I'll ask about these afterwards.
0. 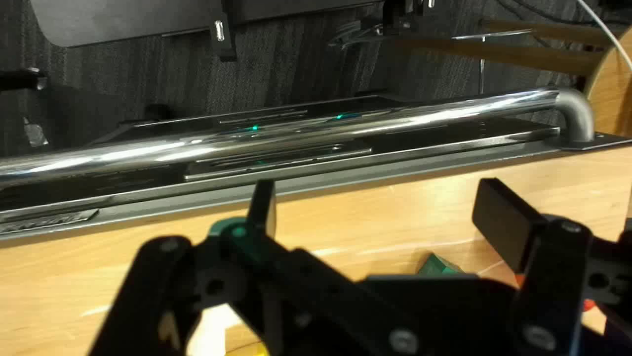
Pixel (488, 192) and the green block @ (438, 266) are 8.5 inches apart.
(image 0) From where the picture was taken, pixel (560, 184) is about 14.3 inches away.
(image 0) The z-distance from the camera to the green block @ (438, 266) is 13.5 inches.
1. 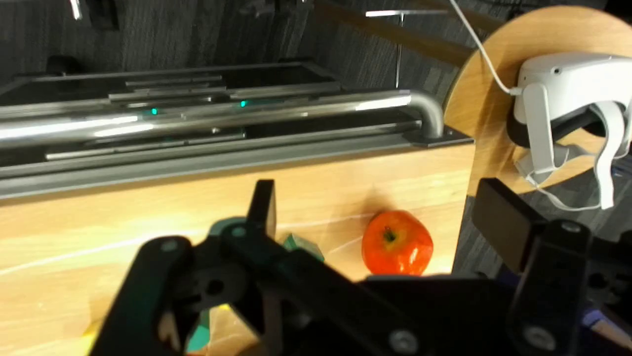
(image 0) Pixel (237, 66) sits 43.2 inches from the camera.
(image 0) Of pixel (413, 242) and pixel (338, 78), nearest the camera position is pixel (413, 242).
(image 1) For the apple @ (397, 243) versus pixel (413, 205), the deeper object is pixel (413, 205).
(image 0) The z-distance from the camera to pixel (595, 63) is 19.5 inches.
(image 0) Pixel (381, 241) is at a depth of 13.6 inches.
